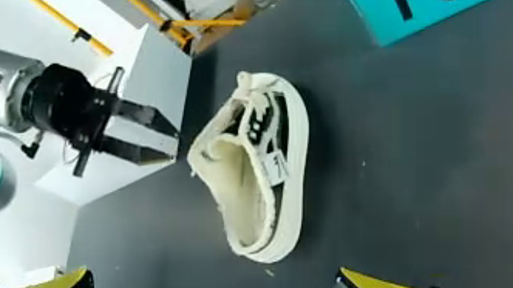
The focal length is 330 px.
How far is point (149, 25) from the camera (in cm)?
65.4
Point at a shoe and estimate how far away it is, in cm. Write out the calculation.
Pixel: (257, 211)
Edge pixels: (188, 162), (304, 170)
Size in the image = sqrt((304 - 188)^2 + (170 - 162)^2) = 116 px
Physical size ≈ 13.1 cm
Depth = focal length * physical size / size in the image = 330 * 13.1 / 116 = 37.3 cm
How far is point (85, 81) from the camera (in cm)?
32.6
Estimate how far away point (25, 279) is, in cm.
128.0
